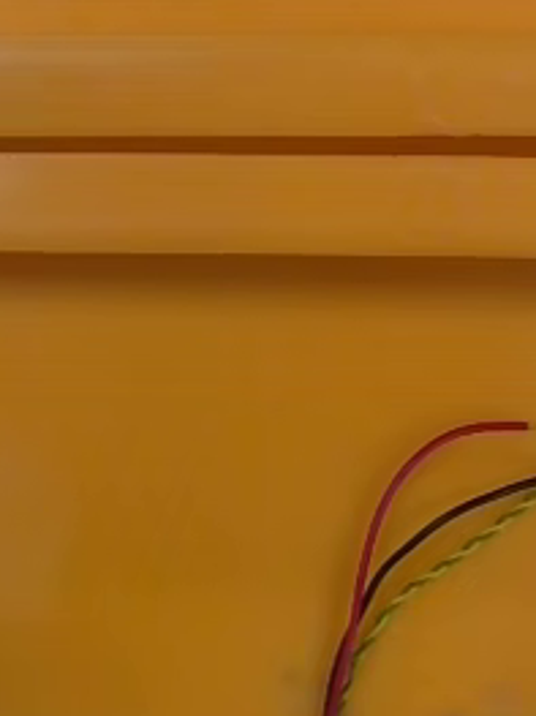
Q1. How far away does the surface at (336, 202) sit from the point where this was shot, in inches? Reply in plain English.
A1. The surface at (336, 202) sits 6.5 inches from the camera.

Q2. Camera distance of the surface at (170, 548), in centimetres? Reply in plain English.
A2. The surface at (170, 548) lies at roughly 24.3 centimetres from the camera.

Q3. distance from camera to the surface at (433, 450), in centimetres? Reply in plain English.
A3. From where the picture was taken, the surface at (433, 450) is about 23.4 centimetres away.

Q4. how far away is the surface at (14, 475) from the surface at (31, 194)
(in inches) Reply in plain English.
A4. The distance of the surface at (31, 194) from the surface at (14, 475) is about 3.7 inches.

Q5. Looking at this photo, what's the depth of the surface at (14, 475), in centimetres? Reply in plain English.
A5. Measured from the camera, the surface at (14, 475) is 24.4 centimetres away.

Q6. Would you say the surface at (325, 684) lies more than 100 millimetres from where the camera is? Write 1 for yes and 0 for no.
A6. 1

